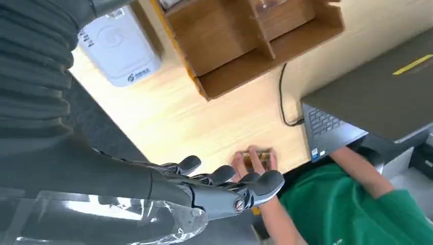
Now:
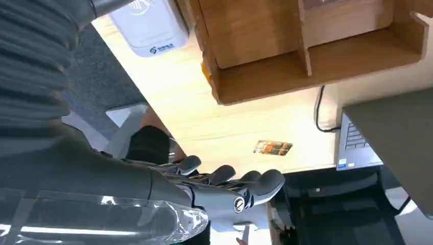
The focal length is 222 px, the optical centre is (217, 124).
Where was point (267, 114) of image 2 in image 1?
[242, 121]
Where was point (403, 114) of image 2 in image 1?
[346, 88]
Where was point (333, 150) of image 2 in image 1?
[303, 143]
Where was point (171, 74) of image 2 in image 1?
[149, 100]
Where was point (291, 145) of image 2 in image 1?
[269, 148]
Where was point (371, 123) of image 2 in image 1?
[327, 100]
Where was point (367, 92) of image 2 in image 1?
[314, 81]
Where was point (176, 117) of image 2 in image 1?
[159, 146]
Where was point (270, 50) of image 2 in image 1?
[235, 53]
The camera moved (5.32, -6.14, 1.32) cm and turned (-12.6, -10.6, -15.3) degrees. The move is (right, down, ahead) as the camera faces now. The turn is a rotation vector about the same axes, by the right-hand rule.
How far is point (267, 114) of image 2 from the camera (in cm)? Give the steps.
In image 1: (242, 121)
Lens distortion: small
With the camera's turn undone = (242, 121) rotated by (12.6, 10.6, 15.3) degrees = (292, 84)
Parallax in y = 84 − 114 = -30 px
Pixels from centre = 84 − 124 = -40 px
Depth = (focal length × move down − pixels from centre × move ahead) ÷ parallax = (222 × (-6.14) − (-40) × 1.32) ÷ (-30) = (-1363.08 − (-52.8)) ÷ (-30) = -1310.28 ÷ (-30) = 43.7 cm
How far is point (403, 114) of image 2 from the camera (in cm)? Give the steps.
In image 1: (346, 88)
Lens distortion: small
With the camera's turn undone = (346, 88) rotated by (12.6, 10.6, 15.3) degrees = (430, 76)
Parallax in y = 76 − 114 = -38 px
Pixels from centre = 76 − 124 = -48 px
Depth = (focal length × move down − pixels from centre × move ahead) ÷ parallax = (222 × (-6.14) − (-48) × 1.32) ÷ (-38) = (-1363.08 − (-63.36)) ÷ (-38) = -1299.72 ÷ (-38) = 34.2 cm
